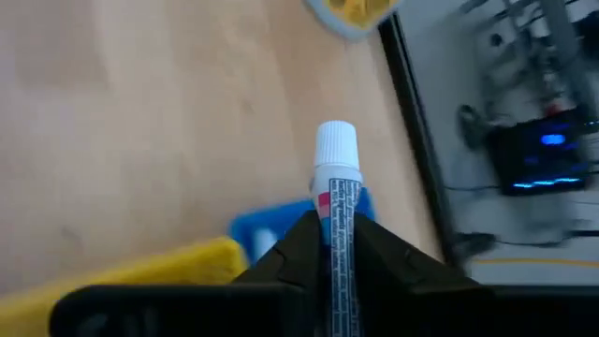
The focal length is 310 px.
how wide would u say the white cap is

1.4 cm

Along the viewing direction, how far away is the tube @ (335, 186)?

9.5 cm

